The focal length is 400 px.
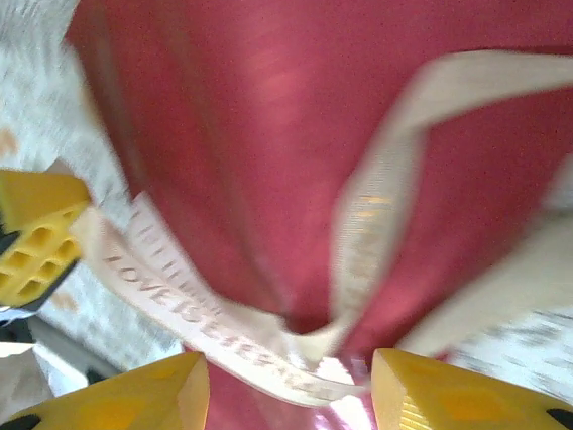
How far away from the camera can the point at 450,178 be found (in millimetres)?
141

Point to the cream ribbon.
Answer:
[157,279]

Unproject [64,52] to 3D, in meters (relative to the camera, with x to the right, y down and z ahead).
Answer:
(-0.156, -0.113, 0.274)

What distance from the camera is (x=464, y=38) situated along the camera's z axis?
0.123 metres

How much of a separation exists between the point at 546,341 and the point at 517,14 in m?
0.132

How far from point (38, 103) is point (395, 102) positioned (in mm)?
308

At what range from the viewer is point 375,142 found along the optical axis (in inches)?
5.86

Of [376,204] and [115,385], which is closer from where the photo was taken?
[115,385]

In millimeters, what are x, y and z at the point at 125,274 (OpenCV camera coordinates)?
(-72, 27, 176)

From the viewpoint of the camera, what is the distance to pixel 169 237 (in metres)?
0.247

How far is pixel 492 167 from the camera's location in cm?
13.6

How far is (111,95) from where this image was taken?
9.91 inches

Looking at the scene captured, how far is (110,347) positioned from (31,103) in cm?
28.6

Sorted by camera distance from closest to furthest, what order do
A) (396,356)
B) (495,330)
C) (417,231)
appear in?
(396,356)
(417,231)
(495,330)

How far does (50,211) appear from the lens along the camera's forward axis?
16.8 cm

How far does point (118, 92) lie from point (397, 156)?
18.4cm

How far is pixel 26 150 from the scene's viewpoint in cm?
37.1
